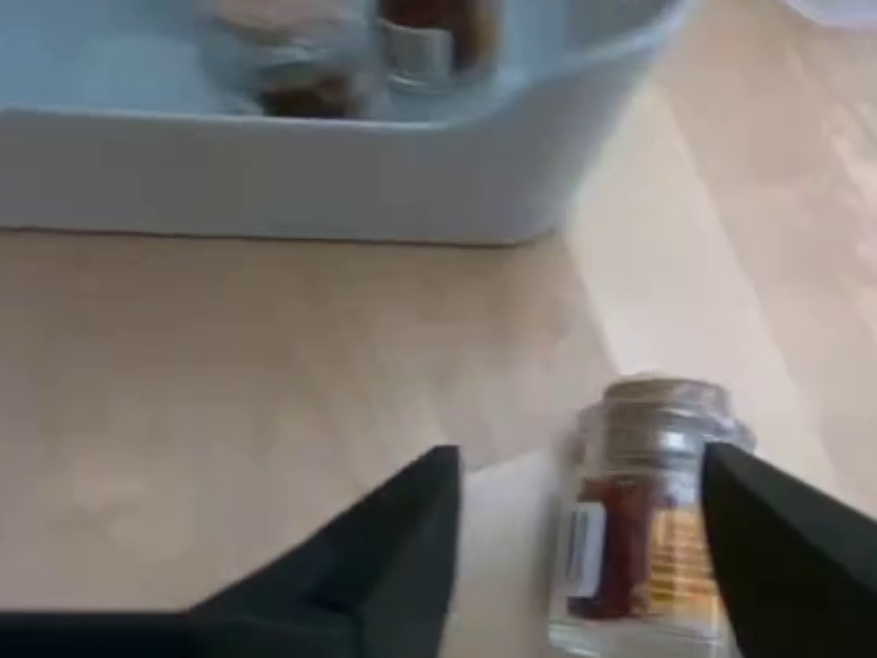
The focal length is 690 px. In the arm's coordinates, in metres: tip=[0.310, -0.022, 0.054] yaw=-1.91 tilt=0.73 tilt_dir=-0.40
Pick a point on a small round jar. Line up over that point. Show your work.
Small round jar: pixel (650, 524)
Spot straight below the gripper: (551, 521)
Gap right in the image: about 0.016 m
Gap up in the image: about -0.005 m
Image right, in the arm's axes = (cos(yaw), sin(yaw)) = (cos(-1.91), sin(-1.91)) = (-0.333, -0.943)
Image up, in the arm's axes = (-sin(yaw), cos(yaw)) = (0.943, -0.333)
Move = gap right * image right + gap up * image up = 0.016 * (-0.333, -0.943) + (-0.005) * (0.943, -0.333) = (-0.010, -0.013) m
New position = tip + move = (0.310, -0.022) + (-0.010, -0.013) = (0.300, -0.035) m
Distance to move = sqrt((-0.010)^2 + (-0.013)^2) = 0.016 m
Lined up to begin with (within 0.02 m)? 0.016 < 0.02, so yes
